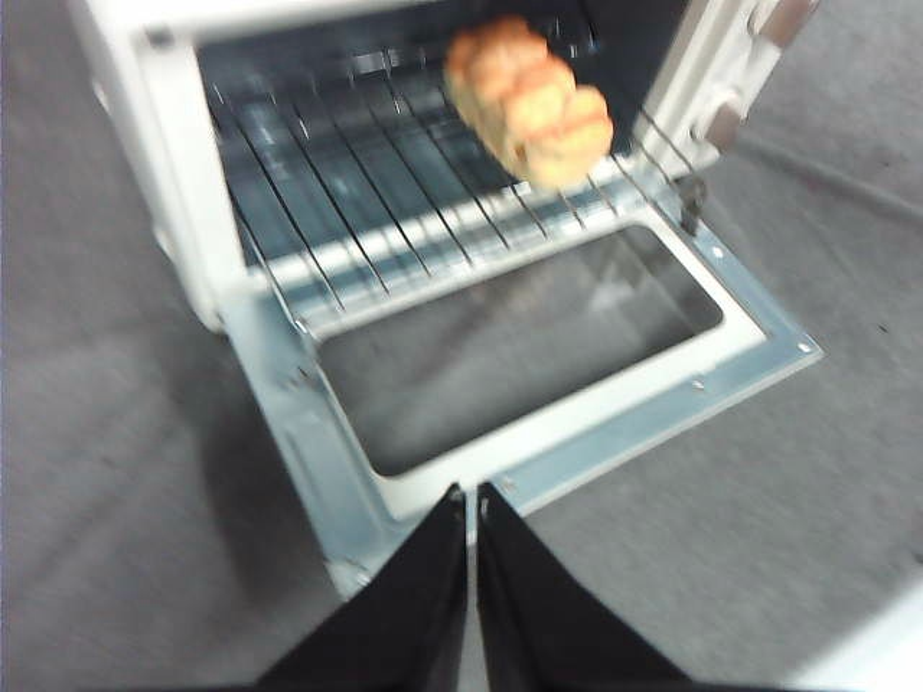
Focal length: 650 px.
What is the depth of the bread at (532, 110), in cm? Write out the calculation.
Actual size ≈ 10.4 cm
Edge pixels: (456, 36), (592, 169)
Apparent size = √((592 - 456)² + (169 - 36)²) = 190 px
Depth = focal length · actual size / apparent size = 650 · 10.4 / 190 = 35.6 cm
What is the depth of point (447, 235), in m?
0.39
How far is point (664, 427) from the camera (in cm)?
33.2
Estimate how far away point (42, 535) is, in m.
0.30
